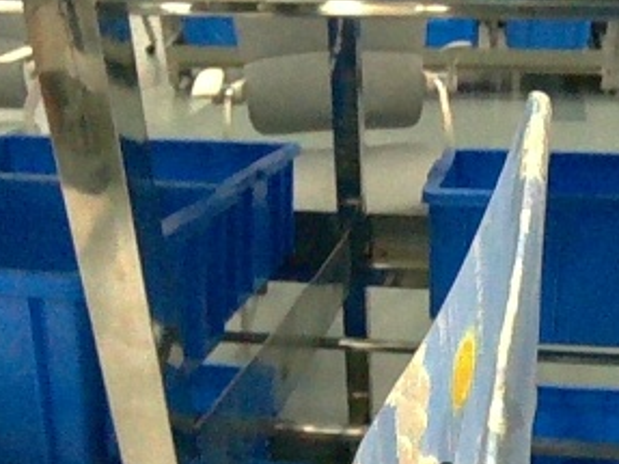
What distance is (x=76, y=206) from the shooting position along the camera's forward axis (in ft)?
1.559

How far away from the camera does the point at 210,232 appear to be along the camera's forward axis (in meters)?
0.887

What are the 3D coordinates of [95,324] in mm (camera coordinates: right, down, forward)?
(-121, 54, 510)

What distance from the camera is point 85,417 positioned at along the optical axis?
2.081 feet

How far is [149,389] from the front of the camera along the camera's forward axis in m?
0.522

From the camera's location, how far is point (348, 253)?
1179 mm

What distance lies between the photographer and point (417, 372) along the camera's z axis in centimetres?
14.2

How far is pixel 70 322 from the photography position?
612 mm

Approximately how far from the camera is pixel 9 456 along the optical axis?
659 millimetres

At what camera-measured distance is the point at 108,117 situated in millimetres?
449

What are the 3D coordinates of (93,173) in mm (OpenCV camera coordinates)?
(-110, -29, 464)
